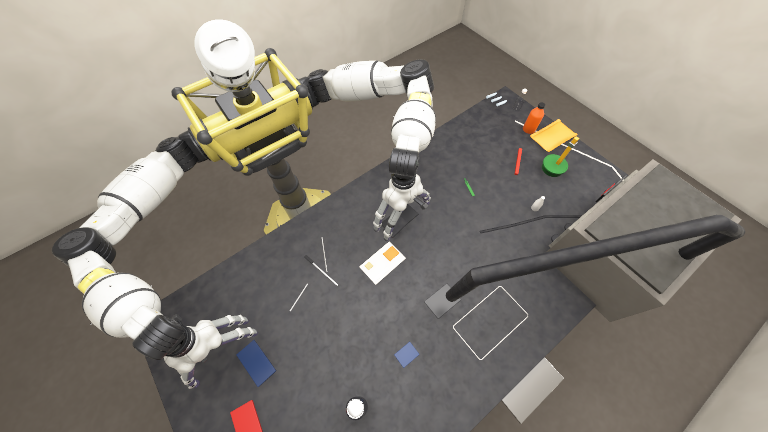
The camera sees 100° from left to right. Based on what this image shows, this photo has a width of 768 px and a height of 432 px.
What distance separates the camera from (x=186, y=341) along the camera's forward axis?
0.891 metres

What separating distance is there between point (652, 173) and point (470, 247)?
2.519 feet

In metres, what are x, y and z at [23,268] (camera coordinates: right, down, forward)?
(-2.564, 0.373, 2.315)

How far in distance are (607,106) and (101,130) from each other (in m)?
3.883

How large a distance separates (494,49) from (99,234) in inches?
141.08

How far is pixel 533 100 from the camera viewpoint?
3.018 m

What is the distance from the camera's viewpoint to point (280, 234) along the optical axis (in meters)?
1.518

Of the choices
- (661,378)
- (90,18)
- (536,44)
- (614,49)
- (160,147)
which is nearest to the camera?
(160,147)

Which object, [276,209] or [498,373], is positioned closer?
[498,373]

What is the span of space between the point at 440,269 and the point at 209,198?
202.0 cm

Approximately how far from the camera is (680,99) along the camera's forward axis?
2370 mm

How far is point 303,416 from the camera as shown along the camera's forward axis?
1.173 m

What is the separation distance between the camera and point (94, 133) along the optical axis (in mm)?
2143

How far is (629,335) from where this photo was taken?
6.692ft

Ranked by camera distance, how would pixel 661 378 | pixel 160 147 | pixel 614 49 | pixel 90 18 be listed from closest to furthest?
pixel 160 147
pixel 90 18
pixel 661 378
pixel 614 49

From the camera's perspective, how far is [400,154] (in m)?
1.011

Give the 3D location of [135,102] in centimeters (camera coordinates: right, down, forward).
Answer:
(-165.1, -75.4, 216.3)

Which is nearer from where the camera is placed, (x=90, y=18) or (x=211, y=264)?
(x=90, y=18)

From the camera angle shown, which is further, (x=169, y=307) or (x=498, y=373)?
(x=169, y=307)

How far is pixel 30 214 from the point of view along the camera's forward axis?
2.254m

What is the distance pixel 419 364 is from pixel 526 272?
64.9 centimetres

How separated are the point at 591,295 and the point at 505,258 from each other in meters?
0.358

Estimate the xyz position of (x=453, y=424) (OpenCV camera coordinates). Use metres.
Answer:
(0.247, 0.740, 1.154)
